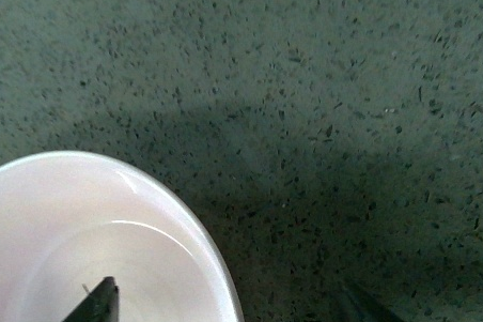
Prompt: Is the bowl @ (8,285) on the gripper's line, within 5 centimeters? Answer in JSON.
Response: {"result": false}

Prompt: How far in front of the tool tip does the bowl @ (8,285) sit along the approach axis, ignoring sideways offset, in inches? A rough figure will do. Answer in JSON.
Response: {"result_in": 2}

